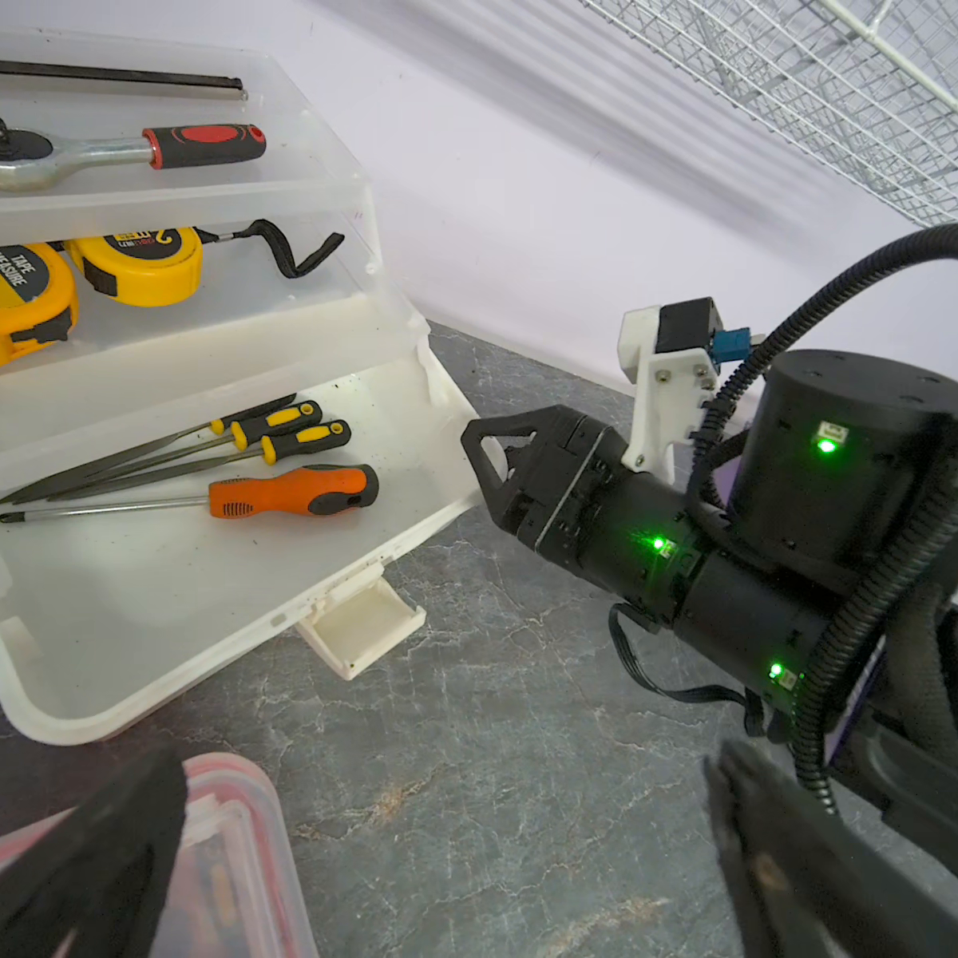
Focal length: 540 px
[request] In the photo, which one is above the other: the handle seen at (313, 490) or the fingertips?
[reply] the handle seen at (313, 490)
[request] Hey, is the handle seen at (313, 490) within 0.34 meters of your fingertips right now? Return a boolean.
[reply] true
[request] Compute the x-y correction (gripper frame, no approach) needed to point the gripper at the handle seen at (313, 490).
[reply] left by 0.073 meters / down by 0.069 meters
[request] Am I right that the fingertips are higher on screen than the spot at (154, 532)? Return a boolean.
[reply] false
